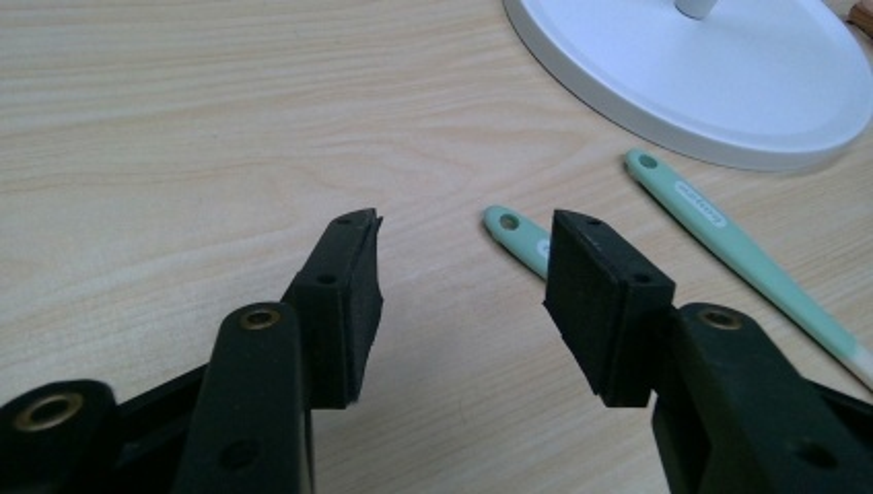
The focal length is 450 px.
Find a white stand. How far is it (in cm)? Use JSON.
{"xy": [738, 85], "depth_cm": 21.8}
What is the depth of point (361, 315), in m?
0.088
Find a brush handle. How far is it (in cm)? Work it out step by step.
Pixel: (517, 231)
Opposite edges: (511, 250), (531, 221)
Apparent size = sqrt((531 - 511)^2 + (250 - 221)^2) = 35 px
True size ≈ 1.3 cm
Distance = focal length * true size / apparent size = 450 * 1.3 / 35 = 16.7 cm
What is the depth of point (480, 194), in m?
0.168
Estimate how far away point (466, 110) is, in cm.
18.9
